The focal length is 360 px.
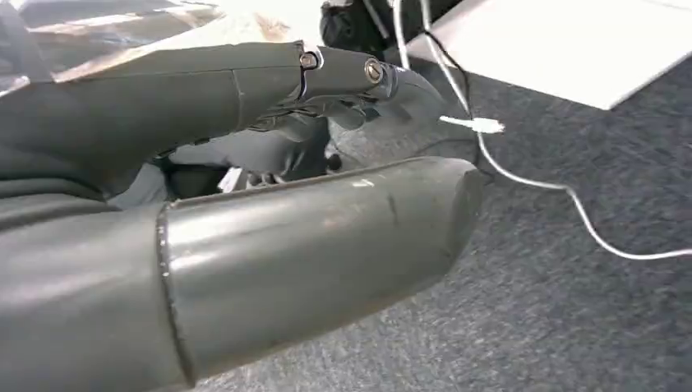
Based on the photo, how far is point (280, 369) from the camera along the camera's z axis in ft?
2.871

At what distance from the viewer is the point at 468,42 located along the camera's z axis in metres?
1.205

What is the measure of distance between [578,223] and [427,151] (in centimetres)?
44.7

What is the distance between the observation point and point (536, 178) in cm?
80.4

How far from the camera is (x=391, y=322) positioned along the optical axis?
792mm

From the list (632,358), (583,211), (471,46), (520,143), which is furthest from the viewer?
(471,46)

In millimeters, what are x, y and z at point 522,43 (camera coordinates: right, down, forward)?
(541, -469, 1073)

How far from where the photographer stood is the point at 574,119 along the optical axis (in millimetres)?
835

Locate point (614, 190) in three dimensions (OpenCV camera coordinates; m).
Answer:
(0.545, -0.012, 0.700)

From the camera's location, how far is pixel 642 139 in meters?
0.726

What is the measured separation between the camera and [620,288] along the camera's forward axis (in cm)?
60.0

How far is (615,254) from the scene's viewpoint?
0.634 metres

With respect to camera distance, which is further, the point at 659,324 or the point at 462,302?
the point at 462,302

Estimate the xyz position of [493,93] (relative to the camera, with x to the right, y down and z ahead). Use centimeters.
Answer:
(42.8, -29.8, 101.7)

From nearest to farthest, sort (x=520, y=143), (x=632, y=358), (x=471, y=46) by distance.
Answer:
(x=632, y=358) < (x=520, y=143) < (x=471, y=46)

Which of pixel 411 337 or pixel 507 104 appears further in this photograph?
pixel 507 104

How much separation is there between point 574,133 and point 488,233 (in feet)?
1.045

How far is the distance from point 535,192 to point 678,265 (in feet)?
0.909

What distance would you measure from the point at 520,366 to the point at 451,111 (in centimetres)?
71.9

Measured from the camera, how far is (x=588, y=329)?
0.592 meters

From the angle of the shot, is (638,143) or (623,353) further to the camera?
(638,143)

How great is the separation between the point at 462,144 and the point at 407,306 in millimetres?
475

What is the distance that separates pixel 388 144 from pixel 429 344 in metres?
0.632
